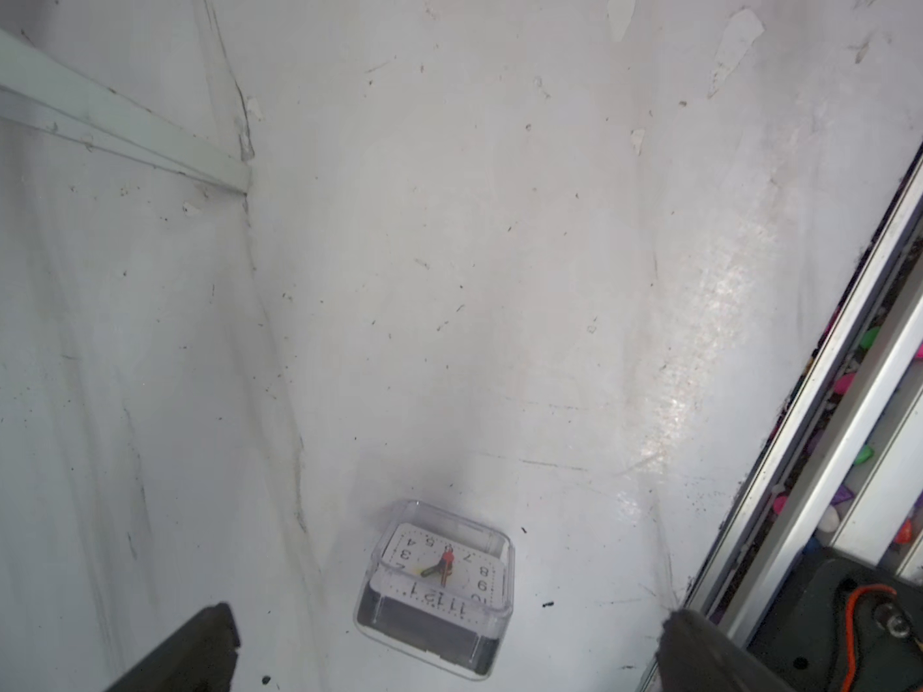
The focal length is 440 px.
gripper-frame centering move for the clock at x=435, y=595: Left by 7 millimeters, down by 61 millimeters.
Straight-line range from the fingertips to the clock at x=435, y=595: 85 millimeters.
